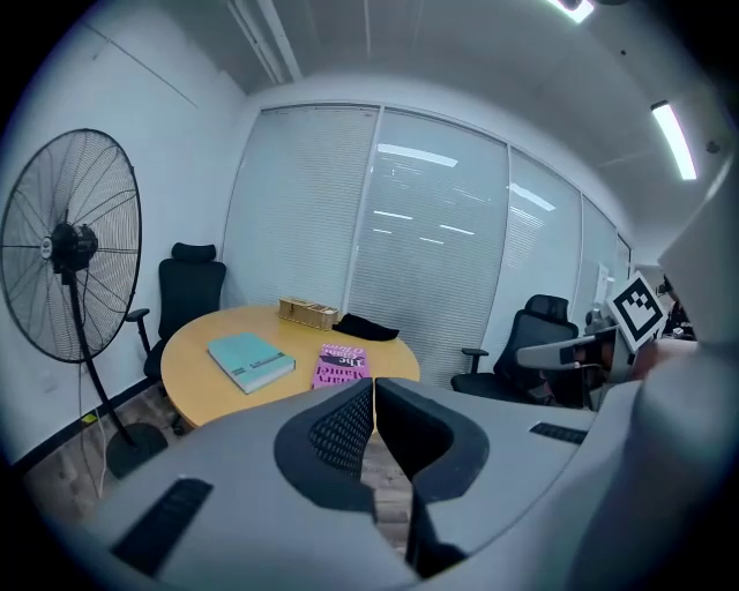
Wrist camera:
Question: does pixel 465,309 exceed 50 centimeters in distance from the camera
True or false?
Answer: true

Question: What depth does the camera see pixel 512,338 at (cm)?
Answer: That's 109.3 centimeters.

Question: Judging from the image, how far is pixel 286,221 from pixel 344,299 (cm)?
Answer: Looks like 68.3 centimeters.

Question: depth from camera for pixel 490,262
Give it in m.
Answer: That's 1.100 meters.

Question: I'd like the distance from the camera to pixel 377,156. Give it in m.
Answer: It's roughly 1.021 meters from the lens.

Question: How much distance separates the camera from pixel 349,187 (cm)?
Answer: The camera is 105.7 centimeters from pixel 349,187.

